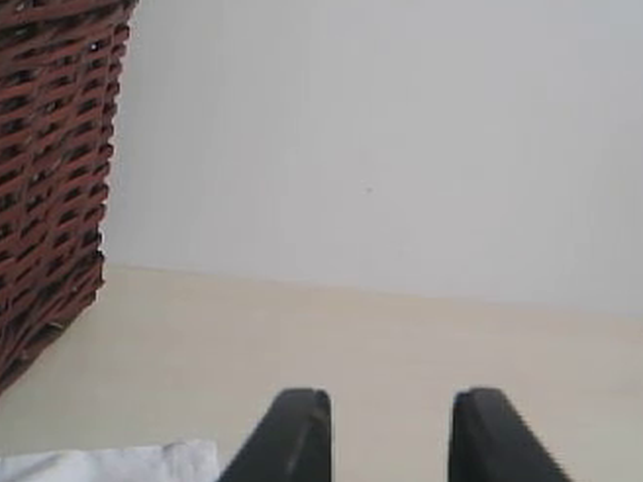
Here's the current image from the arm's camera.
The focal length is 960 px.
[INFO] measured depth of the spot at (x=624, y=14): 0.614 metres.
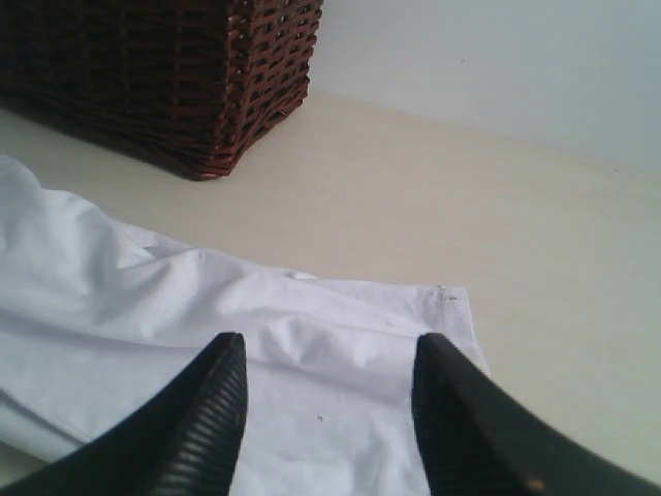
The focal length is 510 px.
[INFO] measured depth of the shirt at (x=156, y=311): 0.323 metres.
